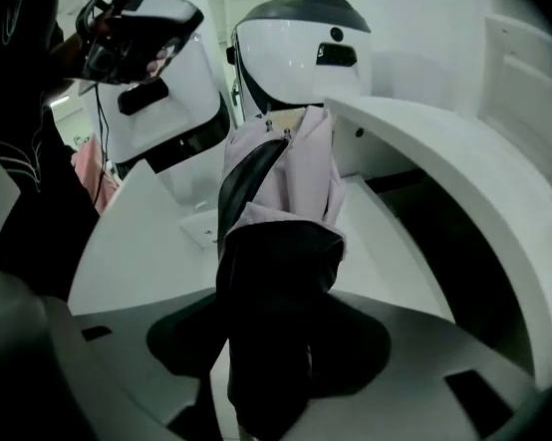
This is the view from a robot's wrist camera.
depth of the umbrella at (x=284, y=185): 7 cm
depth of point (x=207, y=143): 44 cm
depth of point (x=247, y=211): 7 cm
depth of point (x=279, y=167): 7 cm
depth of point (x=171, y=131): 37 cm
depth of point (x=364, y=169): 26 cm
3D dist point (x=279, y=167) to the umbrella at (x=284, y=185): 1 cm
